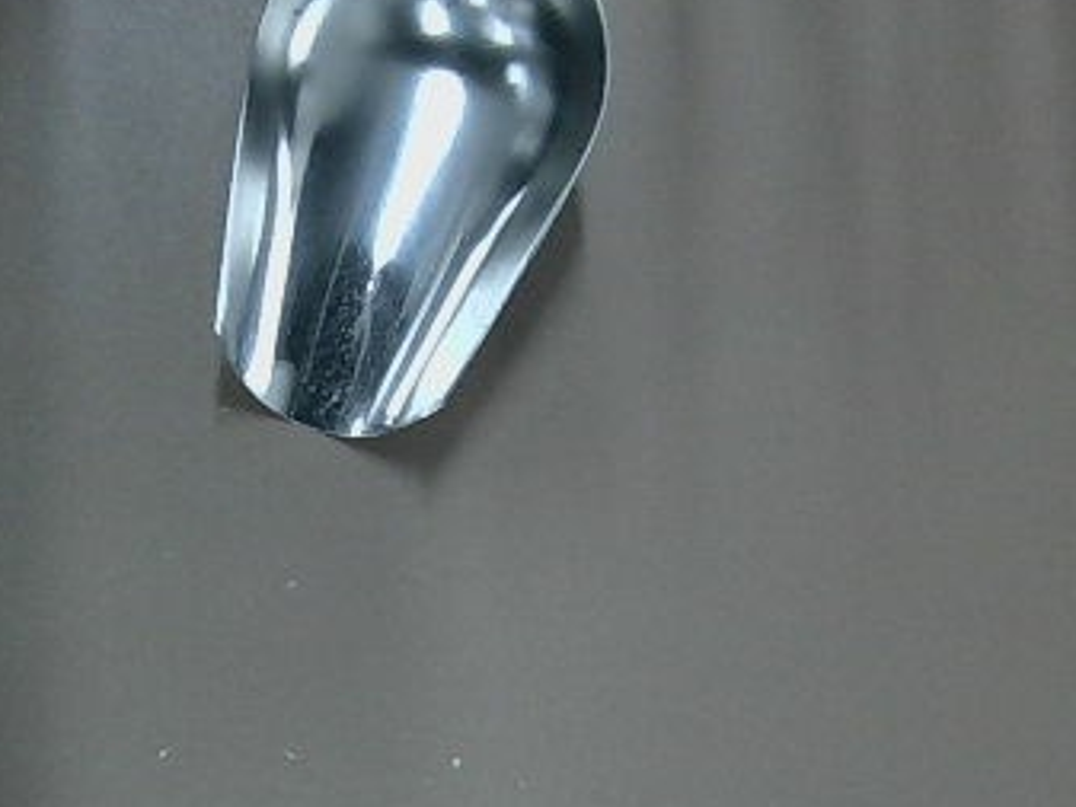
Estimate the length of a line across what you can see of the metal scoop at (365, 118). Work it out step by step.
Real size ~ 9.4 cm
Edges: (245, 99), (585, 155)
Size in pixels = sqrt((585 - 245)**2 + (155 - 99)**2) = 345 px
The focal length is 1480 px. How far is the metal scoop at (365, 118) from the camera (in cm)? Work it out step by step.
Depth = focal length * real size / size in pixels = 1480 * 9.4 / 345 = 40.3 cm
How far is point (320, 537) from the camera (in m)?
0.424
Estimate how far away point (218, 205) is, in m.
0.430
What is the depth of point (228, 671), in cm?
41.9
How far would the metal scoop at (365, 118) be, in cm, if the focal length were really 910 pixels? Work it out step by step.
Depth = focal length * real size / size in pixels = 910 * 9.4 / 345 = 24.8 cm
